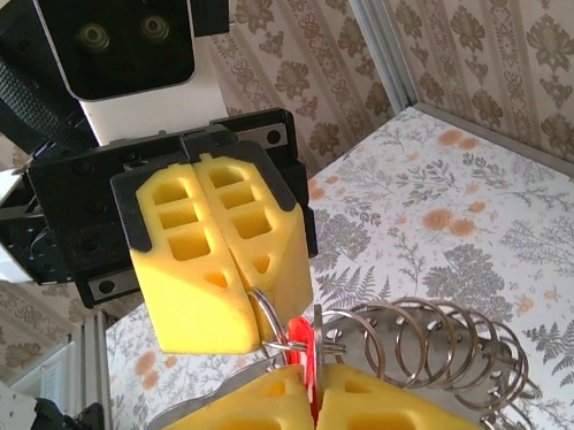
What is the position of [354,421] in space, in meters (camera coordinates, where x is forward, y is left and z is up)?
(0.069, -0.011, -0.032)

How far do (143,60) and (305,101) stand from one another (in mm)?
710

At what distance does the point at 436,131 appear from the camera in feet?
2.491

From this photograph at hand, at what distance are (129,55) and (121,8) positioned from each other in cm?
1.5

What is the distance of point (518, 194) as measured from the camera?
0.581 meters

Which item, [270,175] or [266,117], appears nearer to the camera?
[270,175]

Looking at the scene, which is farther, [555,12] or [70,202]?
[555,12]

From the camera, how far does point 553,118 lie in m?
0.581

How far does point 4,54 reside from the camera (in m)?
0.195

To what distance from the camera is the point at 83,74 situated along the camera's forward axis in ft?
0.489

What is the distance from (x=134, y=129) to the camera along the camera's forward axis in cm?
17.1

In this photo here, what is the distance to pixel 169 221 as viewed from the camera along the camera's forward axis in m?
0.134

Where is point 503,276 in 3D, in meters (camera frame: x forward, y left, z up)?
(0.512, -0.253, -0.072)

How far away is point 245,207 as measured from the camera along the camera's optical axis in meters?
0.136

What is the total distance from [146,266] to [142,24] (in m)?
0.080

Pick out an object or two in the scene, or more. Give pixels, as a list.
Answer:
- keyring (431, 351)
- red key (303, 343)

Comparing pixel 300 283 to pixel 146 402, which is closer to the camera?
pixel 300 283

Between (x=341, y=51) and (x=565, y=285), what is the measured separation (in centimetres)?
55.4
